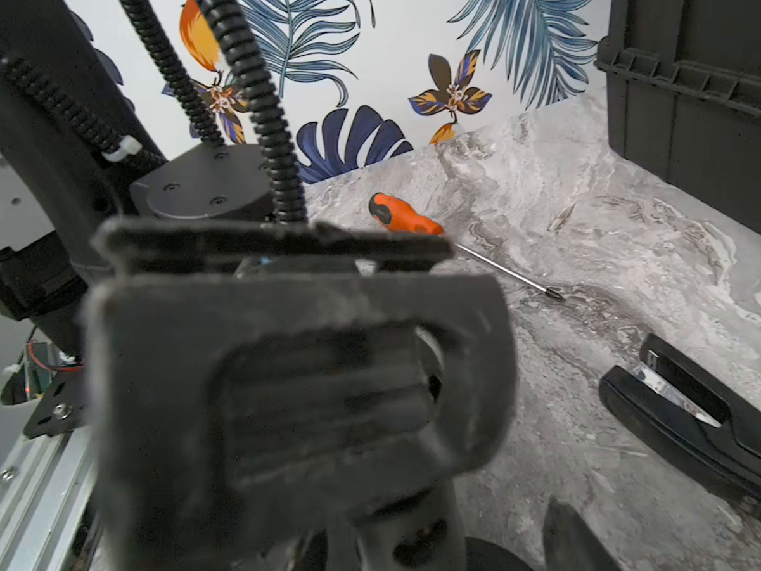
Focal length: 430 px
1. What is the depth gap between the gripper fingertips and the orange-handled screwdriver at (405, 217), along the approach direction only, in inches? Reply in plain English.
The gripper's remaining advance to be level with the orange-handled screwdriver at (405, 217) is 15.1 in.
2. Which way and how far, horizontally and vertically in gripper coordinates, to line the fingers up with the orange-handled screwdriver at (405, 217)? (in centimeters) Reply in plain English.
The alignment correction needed for the orange-handled screwdriver at (405, 217) in the tool frame is 4.0 cm left and 5.2 cm down.
